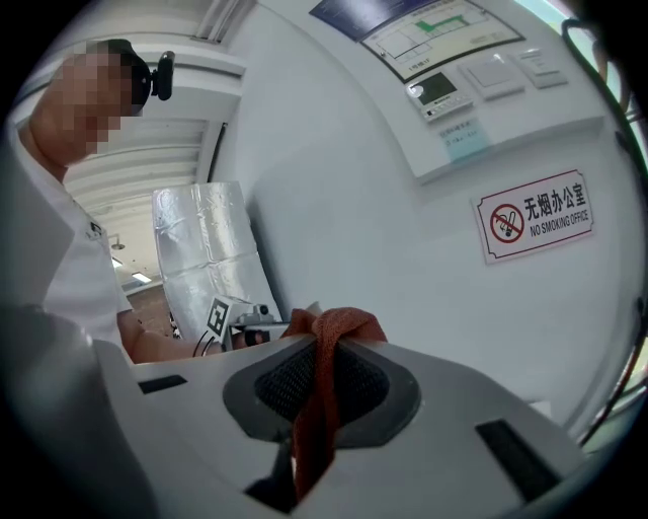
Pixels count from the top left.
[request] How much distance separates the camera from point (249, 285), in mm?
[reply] 518
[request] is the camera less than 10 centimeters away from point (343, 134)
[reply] Nope.
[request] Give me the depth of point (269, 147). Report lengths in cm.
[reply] 50.8
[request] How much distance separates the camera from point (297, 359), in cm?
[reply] 7.4
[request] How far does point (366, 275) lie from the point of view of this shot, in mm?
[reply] 370
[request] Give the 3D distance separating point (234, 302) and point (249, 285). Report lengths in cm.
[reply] 33.3
